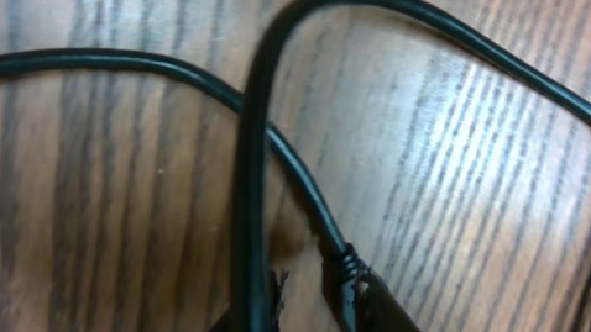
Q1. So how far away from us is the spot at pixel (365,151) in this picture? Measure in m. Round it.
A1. 0.11

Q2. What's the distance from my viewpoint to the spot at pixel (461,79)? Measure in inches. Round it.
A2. 4

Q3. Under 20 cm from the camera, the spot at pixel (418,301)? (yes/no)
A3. Yes

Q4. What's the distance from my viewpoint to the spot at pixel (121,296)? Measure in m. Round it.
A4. 0.11

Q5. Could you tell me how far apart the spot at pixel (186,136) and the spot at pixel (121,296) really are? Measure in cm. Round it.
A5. 5

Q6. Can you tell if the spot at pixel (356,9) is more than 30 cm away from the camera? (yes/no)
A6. No

